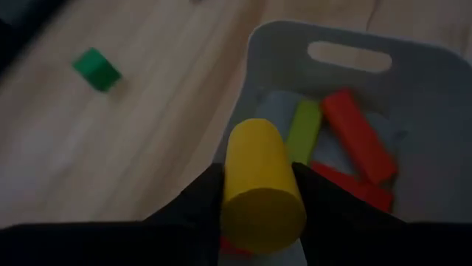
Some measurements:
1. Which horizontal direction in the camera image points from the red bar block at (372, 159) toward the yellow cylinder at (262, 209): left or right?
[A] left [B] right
[A]
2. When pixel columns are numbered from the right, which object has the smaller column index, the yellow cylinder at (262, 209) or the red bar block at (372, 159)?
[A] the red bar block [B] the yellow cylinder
[A]
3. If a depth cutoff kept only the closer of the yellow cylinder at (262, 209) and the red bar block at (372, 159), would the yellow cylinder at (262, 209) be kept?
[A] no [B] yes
[B]
